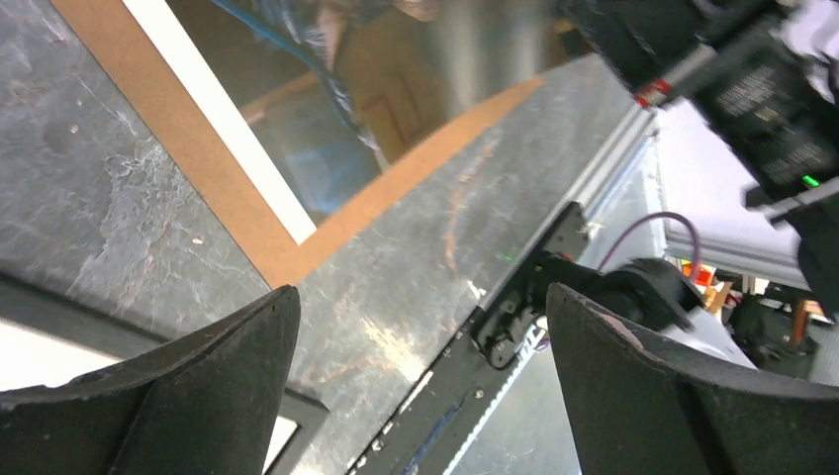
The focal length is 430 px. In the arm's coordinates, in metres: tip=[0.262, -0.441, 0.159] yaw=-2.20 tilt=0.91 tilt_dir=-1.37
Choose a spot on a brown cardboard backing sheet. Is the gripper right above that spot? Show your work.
Brown cardboard backing sheet: pixel (100, 19)
Where the gripper would land: (263, 224)
Offset right in the picture ≈ -0.064 m
Offset up in the picture ≈ 0.103 m
Picture right, in the arm's axes = (cos(yaw), sin(yaw)) = (cos(-2.20), sin(-2.20)) = (-0.589, -0.808)
Picture up, in the arm's axes = (-sin(yaw), cos(yaw)) = (0.808, -0.589)
Move = offset right × picture right + offset up × picture up = -0.064 × (-0.589, -0.808) + 0.103 × (0.808, -0.589) = (0.121, -0.009) m
Goal = tip + move = (0.262, -0.441) + (0.121, -0.009) = (0.383, -0.450) m
Length of the move = √(0.121² + (-0.009)²) = 0.121 m
Lined up (within 0.02 m)? 0.121 ≥ 0.02, so no
